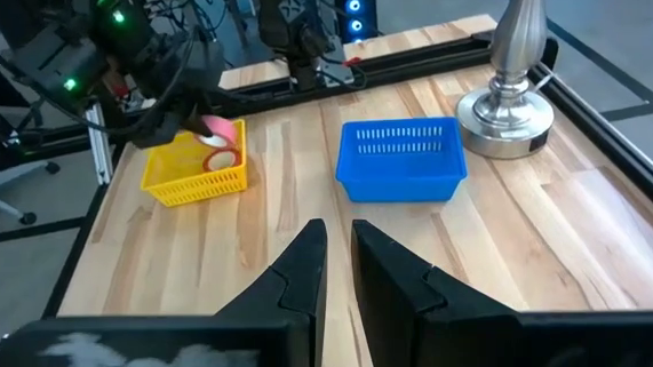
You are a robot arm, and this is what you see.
Give the depth of the surface at <276, 220> relative to the camera. Answer in inches.
approx. 19.8 inches
What's the depth of the surface at <299, 87> in this frame in inches?
approx. 26.5 inches
For this image, is the camera closer to the surface at <453, 100> or not, when compared with the surface at <164, 103>?
no
Which one is closer up, the surface at <326, 330> or the surface at <556, 146>?
the surface at <326, 330>
At what distance from the camera does the surface at <273, 298> appear in inches?
approx. 2.5 inches
Distance, the surface at <273, 298> to the surface at <453, 100> in inches?
approx. 24.3 inches
How distant is the surface at <326, 330> from the surface at <556, 146> in inches?
approx. 15.5 inches
